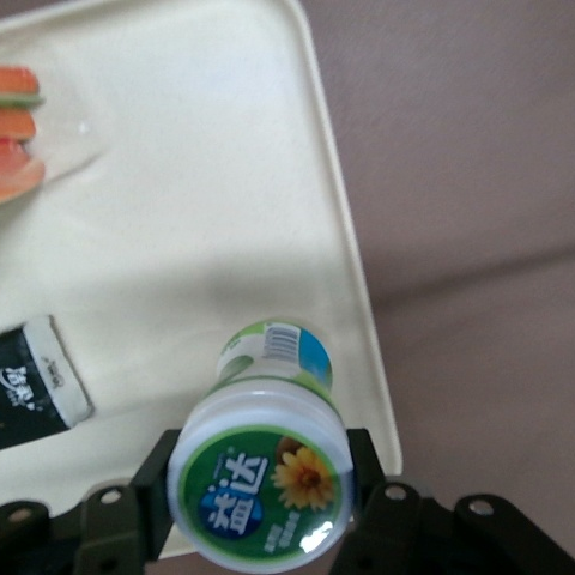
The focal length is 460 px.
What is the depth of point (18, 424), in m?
0.211
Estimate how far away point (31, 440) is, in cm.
21.5
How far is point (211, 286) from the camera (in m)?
0.224
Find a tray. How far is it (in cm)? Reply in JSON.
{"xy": [188, 221], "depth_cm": 21.7}
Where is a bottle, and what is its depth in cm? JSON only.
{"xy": [260, 490], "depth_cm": 12.7}
